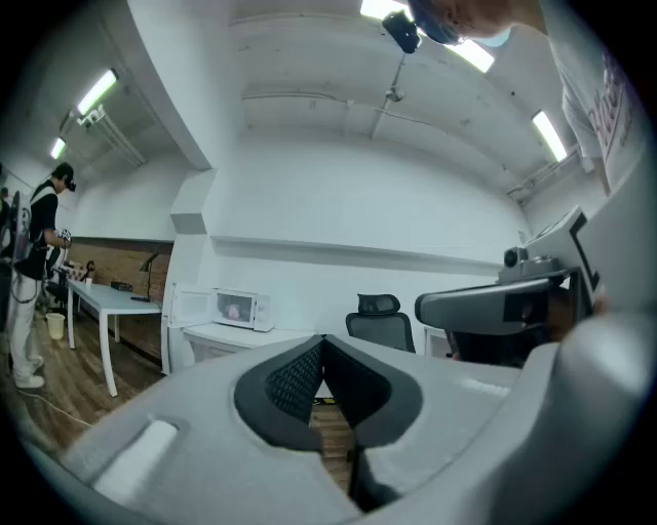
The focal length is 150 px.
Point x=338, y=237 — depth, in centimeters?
137.6 centimeters
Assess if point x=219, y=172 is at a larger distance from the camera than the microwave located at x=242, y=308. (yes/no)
yes
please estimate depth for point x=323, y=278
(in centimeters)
144.6 centimeters
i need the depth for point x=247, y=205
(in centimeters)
138.0 centimeters
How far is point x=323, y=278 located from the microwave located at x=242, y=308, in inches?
29.3 inches
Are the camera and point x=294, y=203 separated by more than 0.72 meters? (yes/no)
yes
